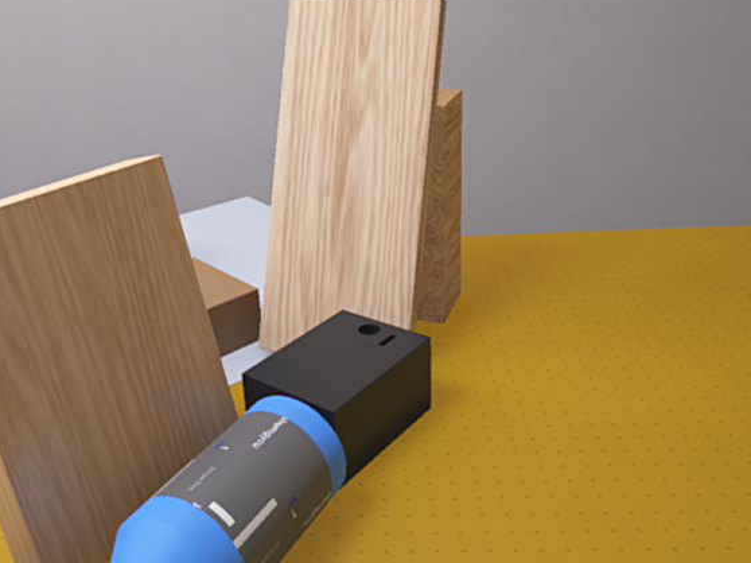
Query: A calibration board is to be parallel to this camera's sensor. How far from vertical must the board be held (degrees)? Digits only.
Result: 25
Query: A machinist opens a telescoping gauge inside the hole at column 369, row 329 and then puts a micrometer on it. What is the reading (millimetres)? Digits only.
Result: 15
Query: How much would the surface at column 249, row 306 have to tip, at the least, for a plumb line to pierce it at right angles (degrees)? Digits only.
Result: 90
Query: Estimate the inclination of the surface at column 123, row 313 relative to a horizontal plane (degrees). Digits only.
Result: 76
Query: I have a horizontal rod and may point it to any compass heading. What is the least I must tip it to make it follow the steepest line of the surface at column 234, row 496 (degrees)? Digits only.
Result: 30
